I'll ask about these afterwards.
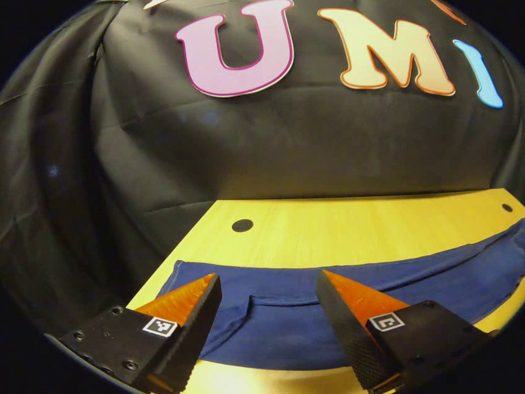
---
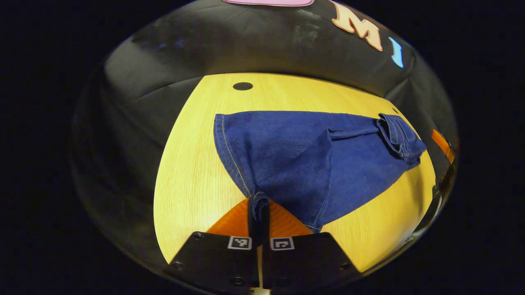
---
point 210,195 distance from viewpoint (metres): 0.155
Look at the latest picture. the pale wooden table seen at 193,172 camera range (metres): 0.173
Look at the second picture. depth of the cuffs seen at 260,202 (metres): 0.129
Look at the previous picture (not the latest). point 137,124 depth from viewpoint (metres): 0.536
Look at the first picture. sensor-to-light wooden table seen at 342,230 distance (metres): 0.438
